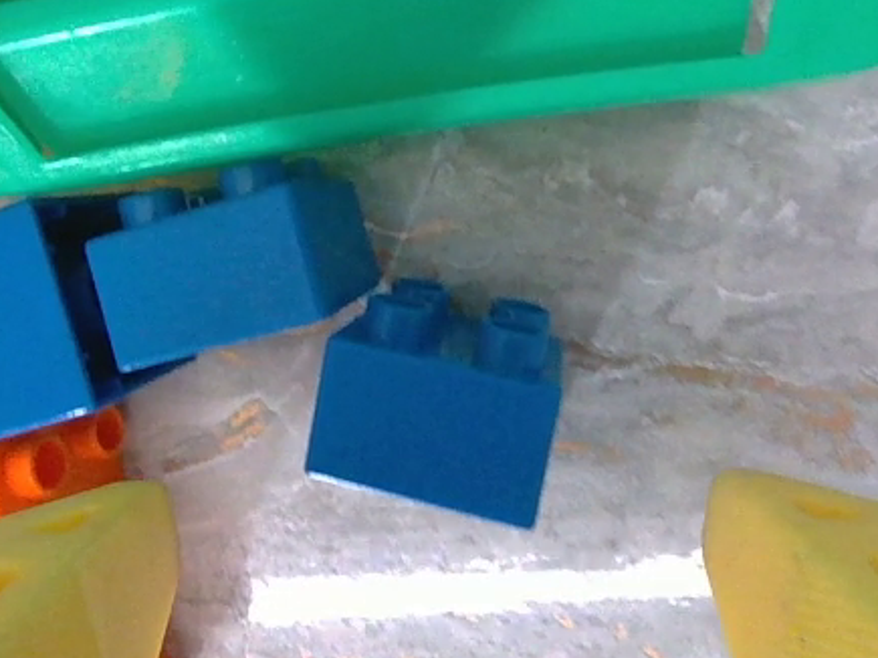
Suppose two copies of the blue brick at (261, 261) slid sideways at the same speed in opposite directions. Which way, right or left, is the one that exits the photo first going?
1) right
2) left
2) left

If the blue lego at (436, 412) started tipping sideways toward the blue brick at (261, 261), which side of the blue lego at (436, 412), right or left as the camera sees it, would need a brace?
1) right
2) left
2) left

